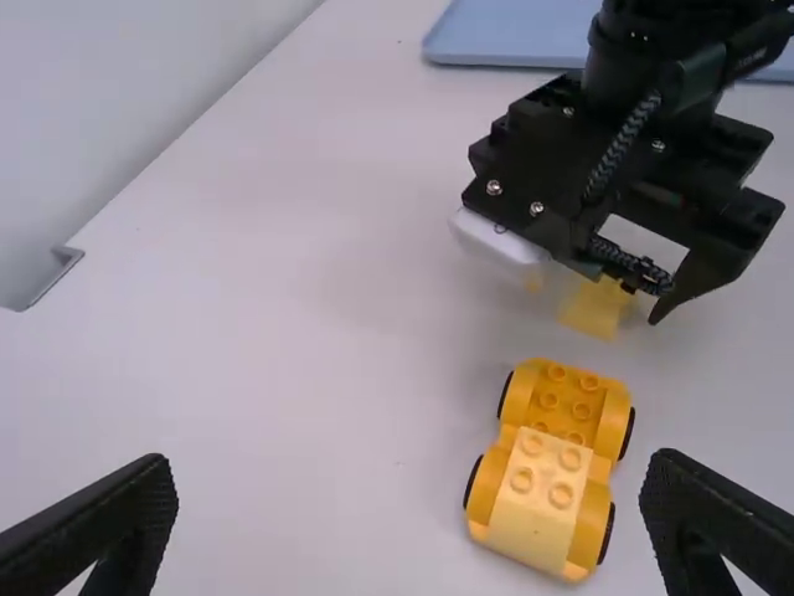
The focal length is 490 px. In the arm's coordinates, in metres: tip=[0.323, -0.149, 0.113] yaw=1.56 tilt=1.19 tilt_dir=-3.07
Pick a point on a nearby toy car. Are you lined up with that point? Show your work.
Nearby toy car: at (545, 477)
Going straight down, the gripper lands: below the image
Offset right in the image ≈ 0.035 m
Offset up in the image ≈ 0.039 m
Image right, in the arm's axes = (cos(yaw), sin(yaw)) = (cos(1.56), sin(1.56)) = (0.011, 1.000)
Image up, in the arm's axes = (-sin(yaw), cos(yaw)) = (-1.000, 0.011)
Move = offset right × image right + offset up × image up = 0.035 × (0.011, 1.000) + 0.039 × (-1.000, 0.011) = (-0.039, 0.035) m
New position = tip + move = (0.323, -0.149) + (-0.039, 0.035) = (0.284, -0.114) m
Distance to move = √((-0.039)² + 0.035²) = 0.052 m
Lined up (within 0.02 m)? 0.052 ≥ 0.02, so no
